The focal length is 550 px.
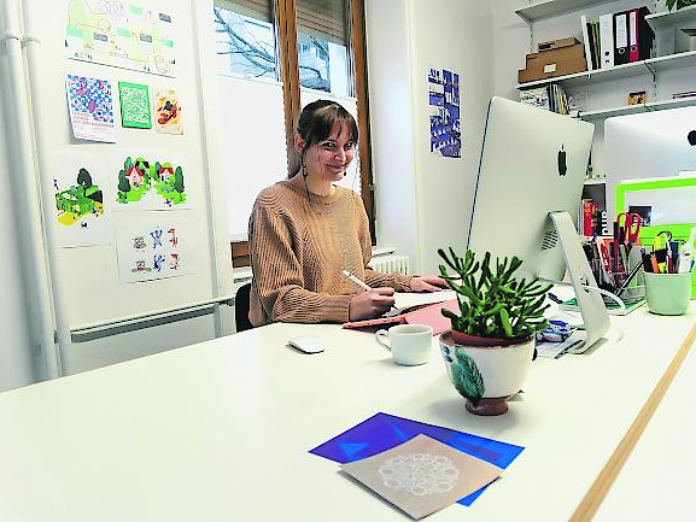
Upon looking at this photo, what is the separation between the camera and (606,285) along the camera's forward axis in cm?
132

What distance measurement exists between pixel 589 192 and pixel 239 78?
2.36 meters

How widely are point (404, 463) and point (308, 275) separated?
108cm

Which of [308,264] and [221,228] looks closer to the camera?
[308,264]

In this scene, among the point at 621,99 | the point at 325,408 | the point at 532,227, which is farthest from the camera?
the point at 621,99

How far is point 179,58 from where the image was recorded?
7.04 feet

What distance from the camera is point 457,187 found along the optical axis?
3668 millimetres

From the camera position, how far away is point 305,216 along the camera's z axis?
1.66 m

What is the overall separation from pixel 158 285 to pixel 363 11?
86.0 inches

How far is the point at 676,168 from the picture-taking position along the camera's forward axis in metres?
1.47

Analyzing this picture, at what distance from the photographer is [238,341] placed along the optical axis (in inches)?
45.9

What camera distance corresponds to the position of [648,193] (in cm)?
137

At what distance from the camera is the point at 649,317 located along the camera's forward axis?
119 centimetres

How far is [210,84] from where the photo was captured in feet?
7.34

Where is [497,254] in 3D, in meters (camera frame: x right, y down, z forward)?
(0.27, -0.01, 0.97)

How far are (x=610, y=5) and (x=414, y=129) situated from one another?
161 cm

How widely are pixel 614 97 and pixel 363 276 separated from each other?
2653mm

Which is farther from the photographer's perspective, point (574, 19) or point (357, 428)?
point (574, 19)

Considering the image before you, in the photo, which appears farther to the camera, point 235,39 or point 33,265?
point 235,39

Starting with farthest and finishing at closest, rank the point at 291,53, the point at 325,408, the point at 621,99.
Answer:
1. the point at 621,99
2. the point at 291,53
3. the point at 325,408

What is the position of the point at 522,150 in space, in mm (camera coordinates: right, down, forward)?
(308, -195, 955)

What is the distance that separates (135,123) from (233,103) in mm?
694

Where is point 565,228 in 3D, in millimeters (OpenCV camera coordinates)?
(436, -65, 1088)
